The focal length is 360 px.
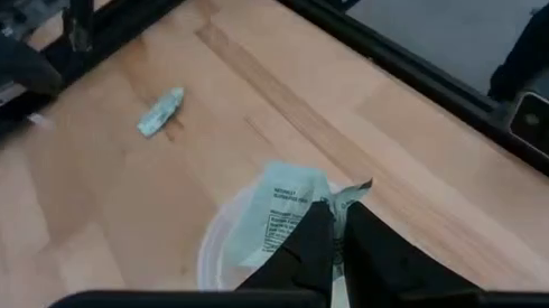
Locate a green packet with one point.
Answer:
(291, 205)

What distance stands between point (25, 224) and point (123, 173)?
111 mm

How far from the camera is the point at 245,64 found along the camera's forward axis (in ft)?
1.21

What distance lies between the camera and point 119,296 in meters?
0.04

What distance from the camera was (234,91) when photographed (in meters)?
0.35

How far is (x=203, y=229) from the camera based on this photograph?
0.29m

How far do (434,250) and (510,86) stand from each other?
132mm

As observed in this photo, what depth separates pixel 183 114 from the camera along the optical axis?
1.195 ft

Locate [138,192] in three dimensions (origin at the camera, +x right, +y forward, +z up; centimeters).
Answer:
(-12.2, 33.6, -3.4)

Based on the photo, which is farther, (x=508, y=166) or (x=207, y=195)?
(x=207, y=195)

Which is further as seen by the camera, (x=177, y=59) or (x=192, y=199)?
(x=177, y=59)

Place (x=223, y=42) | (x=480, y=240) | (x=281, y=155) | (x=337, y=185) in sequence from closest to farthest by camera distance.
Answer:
(x=480, y=240) → (x=337, y=185) → (x=281, y=155) → (x=223, y=42)

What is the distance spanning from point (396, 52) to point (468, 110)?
83 mm

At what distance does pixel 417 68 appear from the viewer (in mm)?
291

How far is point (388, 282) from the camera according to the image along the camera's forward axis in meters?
0.06

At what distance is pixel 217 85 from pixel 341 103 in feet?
0.43

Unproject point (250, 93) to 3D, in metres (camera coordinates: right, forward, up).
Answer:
(-0.022, 0.347, 0.057)

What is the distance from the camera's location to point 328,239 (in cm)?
7.9
